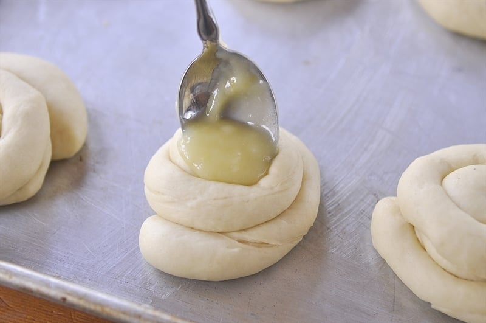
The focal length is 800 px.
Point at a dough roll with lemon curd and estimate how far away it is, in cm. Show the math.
Location: (228, 214)
Edges: (140, 233), (319, 193)
Size in pixels = sqrt((319 - 140)^2 + (233 - 193)^2) = 183 px
Actual size ≈ 7.9 cm
Distance from the camera = focal length * actual size / size in pixels = 800 * 7.9 / 183 = 34.5 cm
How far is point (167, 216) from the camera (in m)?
0.350
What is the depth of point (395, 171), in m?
0.393
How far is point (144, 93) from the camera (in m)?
0.444
